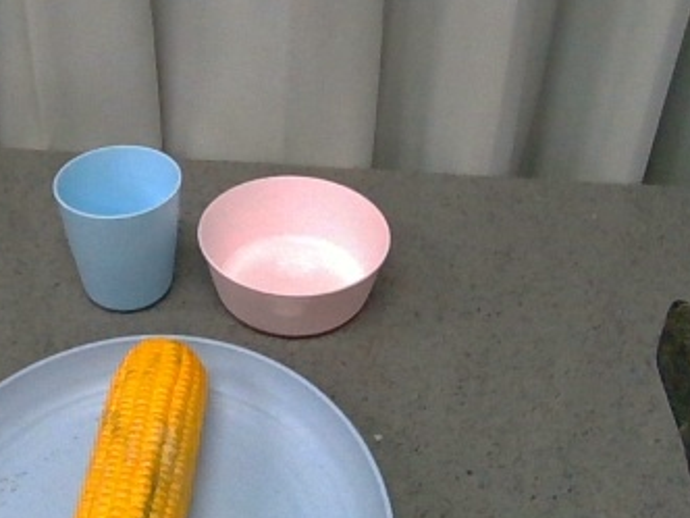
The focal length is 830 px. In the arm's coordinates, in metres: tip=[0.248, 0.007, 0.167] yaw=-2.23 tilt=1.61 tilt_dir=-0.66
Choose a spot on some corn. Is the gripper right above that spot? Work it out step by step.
Corn: pixel (131, 516)
Where the gripper would land: below the image
Gap right in the image ≈ -0.058 m
Gap up in the image ≈ 0.151 m
Image right, in the arm's axes = (cos(yaw), sin(yaw)) = (cos(-2.23), sin(-2.23)) = (-0.612, -0.790)
Image up, in the arm's axes = (-sin(yaw), cos(yaw)) = (0.790, -0.612)
Move = gap right × image right + gap up × image up = -0.058 × (-0.612, -0.790) + 0.151 × (0.790, -0.612) = (0.155, -0.047) m
New position = tip + move = (0.248, 0.007) + (0.155, -0.047) = (0.403, -0.040) m
Distance to move = √(0.155² + (-0.047)²) = 0.162 m
Lined up (within 0.02 m)? 0.162 ≥ 0.02, so no
